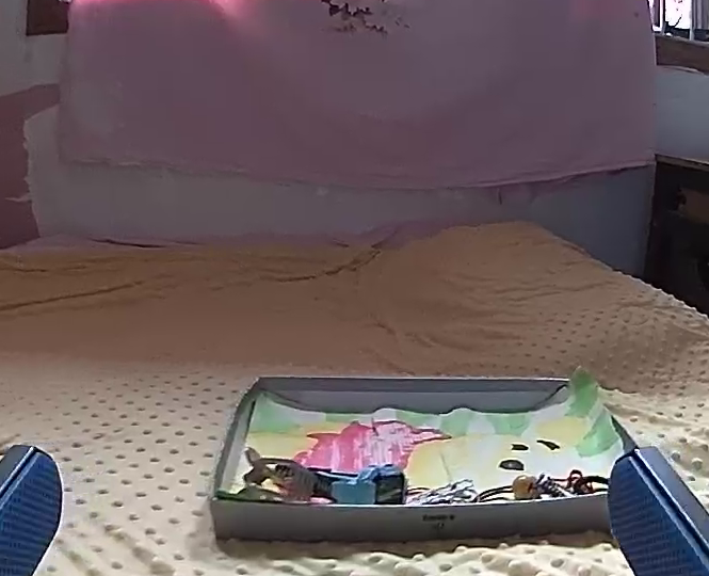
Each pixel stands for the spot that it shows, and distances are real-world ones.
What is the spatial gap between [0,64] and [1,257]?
43.2 centimetres

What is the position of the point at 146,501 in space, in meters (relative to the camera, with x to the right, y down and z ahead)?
(-0.159, 0.165, 0.469)

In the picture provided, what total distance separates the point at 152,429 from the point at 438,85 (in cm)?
99.0

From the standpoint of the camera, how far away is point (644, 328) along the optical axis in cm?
85.2

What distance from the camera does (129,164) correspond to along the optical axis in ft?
4.272

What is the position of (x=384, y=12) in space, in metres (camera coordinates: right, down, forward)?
(0.065, -0.573, 1.284)

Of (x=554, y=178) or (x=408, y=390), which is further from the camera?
(x=554, y=178)

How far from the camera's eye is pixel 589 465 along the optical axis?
542mm

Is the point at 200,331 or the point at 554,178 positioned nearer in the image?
the point at 200,331

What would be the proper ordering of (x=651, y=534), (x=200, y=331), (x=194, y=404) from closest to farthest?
(x=651, y=534) < (x=194, y=404) < (x=200, y=331)

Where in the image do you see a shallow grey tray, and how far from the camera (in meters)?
[411, 522], 0.438 meters

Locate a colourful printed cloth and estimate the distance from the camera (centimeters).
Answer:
(453, 431), 62.1 centimeters

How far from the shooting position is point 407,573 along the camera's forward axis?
15.72 inches

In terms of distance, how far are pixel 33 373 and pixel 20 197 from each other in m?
0.795

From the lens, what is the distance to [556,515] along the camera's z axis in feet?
1.441

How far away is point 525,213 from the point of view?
4.635 ft

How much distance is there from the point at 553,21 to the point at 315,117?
22.33 inches

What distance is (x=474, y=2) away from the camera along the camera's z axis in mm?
1290

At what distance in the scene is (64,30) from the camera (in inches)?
48.29
